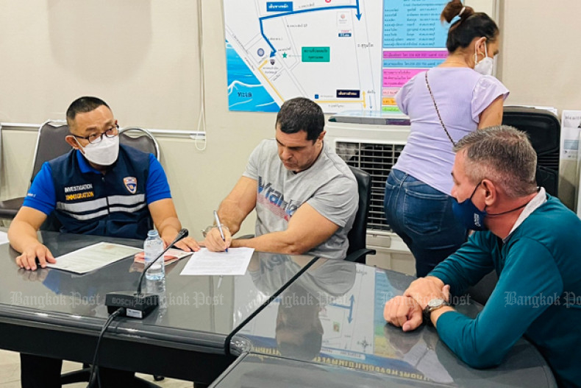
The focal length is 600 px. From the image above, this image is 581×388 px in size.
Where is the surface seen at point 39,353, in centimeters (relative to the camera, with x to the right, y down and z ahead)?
(-70, 44, 169)

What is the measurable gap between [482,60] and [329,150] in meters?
0.67

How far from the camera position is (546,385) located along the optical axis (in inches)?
50.0

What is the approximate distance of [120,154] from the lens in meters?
2.49

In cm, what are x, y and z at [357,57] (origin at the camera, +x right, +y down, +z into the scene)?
(35, -71, 317)

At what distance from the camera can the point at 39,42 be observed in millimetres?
3826

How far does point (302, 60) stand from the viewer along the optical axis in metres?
3.28

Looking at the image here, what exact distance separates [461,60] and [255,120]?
4.65 ft

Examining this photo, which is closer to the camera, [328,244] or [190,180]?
[328,244]

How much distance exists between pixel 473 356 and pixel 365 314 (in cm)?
35

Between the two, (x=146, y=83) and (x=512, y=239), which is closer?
(x=512, y=239)

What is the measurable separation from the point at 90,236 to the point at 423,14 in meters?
1.90

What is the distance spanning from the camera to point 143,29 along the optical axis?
3578mm

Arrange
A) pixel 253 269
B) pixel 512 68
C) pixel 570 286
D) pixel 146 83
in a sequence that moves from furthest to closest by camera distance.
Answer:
pixel 146 83, pixel 512 68, pixel 253 269, pixel 570 286

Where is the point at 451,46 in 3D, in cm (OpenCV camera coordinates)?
(61, -56, 231)

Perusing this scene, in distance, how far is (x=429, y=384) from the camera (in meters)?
1.26

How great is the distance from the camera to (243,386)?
4.19 ft

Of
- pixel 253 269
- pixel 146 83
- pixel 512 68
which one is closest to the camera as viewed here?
pixel 253 269

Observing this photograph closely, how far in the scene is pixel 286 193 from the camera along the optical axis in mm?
2357

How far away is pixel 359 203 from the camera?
233 cm

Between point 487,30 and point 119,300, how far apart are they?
1630 mm

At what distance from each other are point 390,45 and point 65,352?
219cm
